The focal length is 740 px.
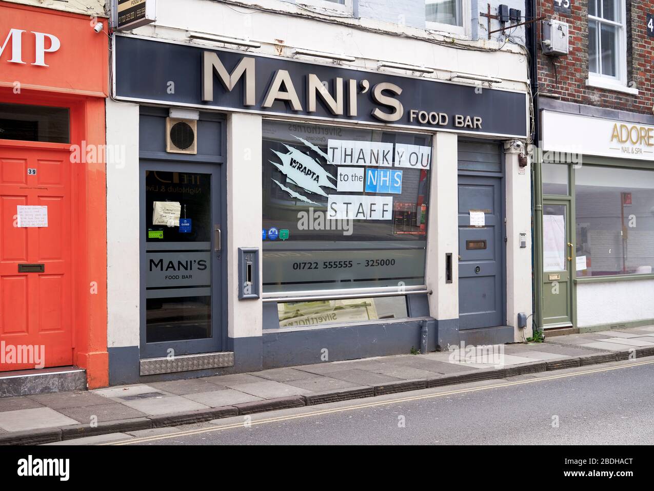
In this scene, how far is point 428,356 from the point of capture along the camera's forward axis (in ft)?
36.7

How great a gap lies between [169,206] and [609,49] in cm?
993

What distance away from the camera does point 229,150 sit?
9.70 metres

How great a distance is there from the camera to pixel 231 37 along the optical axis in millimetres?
9552

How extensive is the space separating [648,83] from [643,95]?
287 mm

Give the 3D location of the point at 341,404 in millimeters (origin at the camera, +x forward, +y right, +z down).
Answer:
(8258, 160, 1774)

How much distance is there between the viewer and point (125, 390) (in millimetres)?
8494

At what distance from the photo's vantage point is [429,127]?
11.6 metres

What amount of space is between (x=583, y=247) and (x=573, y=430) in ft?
26.4

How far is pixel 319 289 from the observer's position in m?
10.7

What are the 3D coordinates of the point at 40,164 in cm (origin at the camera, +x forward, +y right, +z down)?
(858, -332, -94)

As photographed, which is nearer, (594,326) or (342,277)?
(342,277)

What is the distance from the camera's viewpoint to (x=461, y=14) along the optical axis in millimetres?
12326

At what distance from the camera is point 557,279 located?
13.4 m

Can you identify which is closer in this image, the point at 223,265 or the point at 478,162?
the point at 223,265

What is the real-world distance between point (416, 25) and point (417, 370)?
5.34 m

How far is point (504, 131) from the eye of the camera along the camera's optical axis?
12484 mm

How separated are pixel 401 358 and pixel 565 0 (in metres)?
7.43

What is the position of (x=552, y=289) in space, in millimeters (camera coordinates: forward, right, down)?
(13338, 4049, 789)
